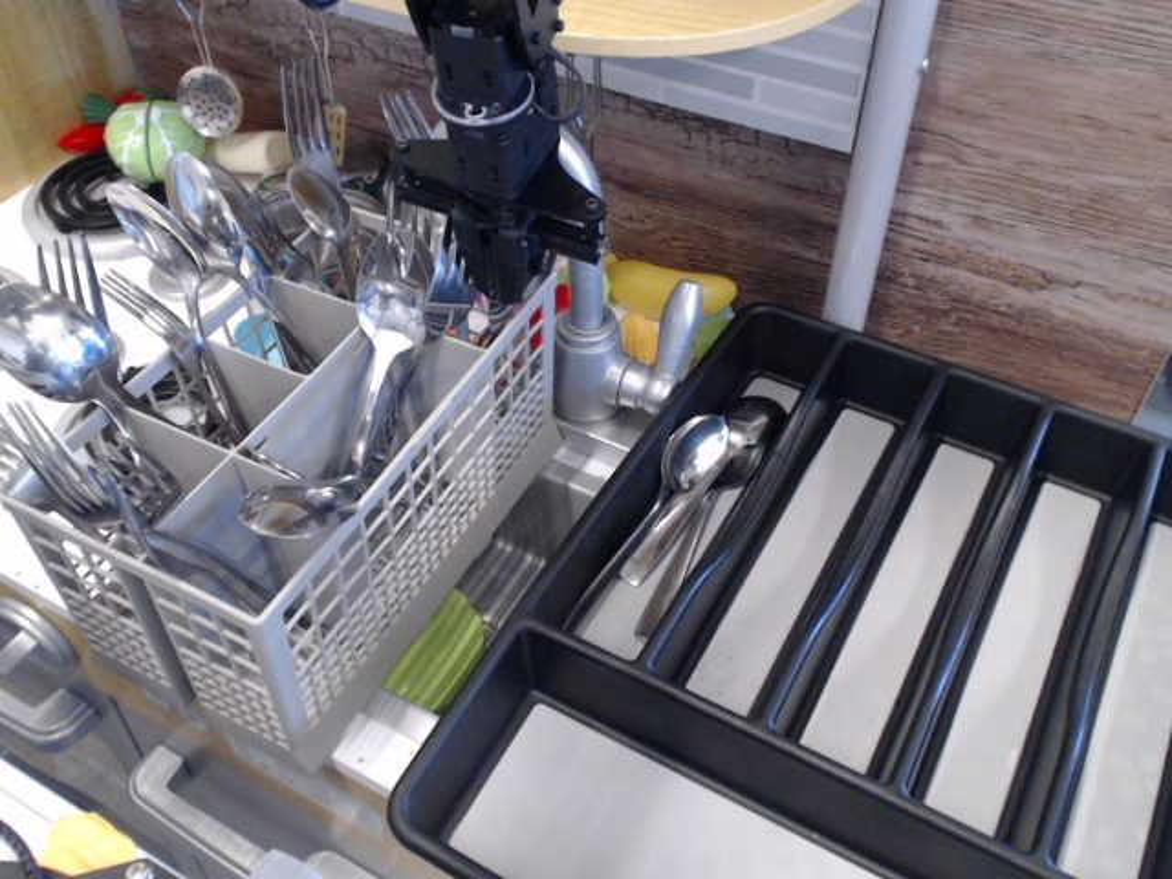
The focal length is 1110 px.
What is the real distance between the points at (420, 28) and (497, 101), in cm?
3.8
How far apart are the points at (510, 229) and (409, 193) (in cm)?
5.7
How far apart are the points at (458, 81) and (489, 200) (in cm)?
5.6
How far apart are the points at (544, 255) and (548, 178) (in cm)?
4.9
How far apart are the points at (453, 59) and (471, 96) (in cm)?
1.6
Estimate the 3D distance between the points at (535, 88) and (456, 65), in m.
0.041
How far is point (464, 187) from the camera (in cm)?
46.8
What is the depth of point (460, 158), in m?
0.455
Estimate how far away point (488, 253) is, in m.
0.510
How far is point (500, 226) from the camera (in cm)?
48.0
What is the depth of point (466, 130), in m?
0.441
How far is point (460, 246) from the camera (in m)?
0.495
